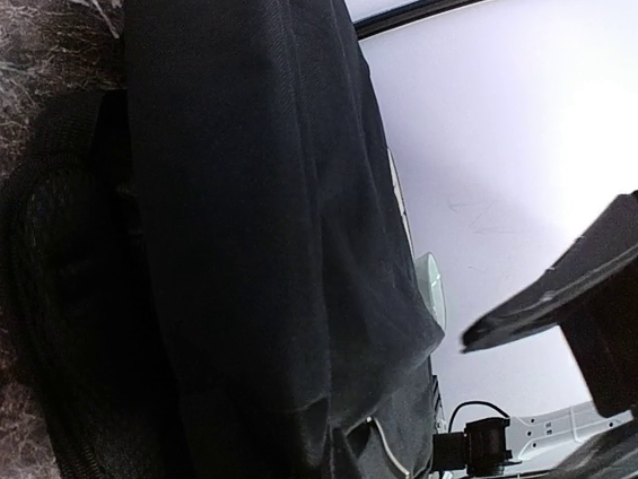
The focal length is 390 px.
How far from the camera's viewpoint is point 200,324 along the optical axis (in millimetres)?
97

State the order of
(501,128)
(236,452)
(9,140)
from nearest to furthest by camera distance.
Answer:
(236,452) < (9,140) < (501,128)

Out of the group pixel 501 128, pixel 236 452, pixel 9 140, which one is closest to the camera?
pixel 236 452

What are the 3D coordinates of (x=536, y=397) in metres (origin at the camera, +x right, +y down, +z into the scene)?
(0.439, 0.313, 0.650)

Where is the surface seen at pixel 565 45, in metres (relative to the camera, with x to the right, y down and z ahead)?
(0.481, -0.373, 0.583)

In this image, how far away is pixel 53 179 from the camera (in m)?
0.118

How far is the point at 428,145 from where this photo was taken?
70.8 centimetres

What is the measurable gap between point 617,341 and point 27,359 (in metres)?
0.224

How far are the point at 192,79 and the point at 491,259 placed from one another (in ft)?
2.240

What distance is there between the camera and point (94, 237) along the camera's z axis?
124mm

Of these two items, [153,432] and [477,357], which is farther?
[477,357]

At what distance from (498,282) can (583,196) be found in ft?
0.760

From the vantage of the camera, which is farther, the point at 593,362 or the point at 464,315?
the point at 464,315

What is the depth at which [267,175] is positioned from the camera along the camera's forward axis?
3.79 inches

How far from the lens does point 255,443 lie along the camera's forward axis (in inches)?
3.48

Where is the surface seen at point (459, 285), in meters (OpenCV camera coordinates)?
(0.266, 0.086, 0.701)

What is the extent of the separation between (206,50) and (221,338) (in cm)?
8.0

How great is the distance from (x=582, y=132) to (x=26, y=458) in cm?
81.9

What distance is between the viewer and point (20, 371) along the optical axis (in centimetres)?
10.3

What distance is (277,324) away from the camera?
90mm

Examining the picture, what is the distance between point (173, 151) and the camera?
0.320 ft

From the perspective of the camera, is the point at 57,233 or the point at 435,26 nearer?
the point at 57,233
